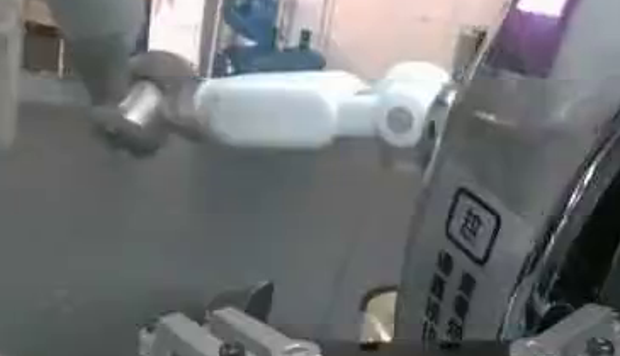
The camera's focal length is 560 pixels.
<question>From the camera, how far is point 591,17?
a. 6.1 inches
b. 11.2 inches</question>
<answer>a. 6.1 inches</answer>
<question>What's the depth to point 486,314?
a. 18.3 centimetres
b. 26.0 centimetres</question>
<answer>a. 18.3 centimetres</answer>
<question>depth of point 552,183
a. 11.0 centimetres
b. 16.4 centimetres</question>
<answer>b. 16.4 centimetres</answer>
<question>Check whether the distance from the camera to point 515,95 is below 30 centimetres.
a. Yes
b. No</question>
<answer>a. Yes</answer>
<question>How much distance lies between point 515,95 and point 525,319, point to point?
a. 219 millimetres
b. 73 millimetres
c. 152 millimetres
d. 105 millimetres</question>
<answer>b. 73 millimetres</answer>
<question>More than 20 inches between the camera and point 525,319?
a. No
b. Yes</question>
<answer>a. No</answer>
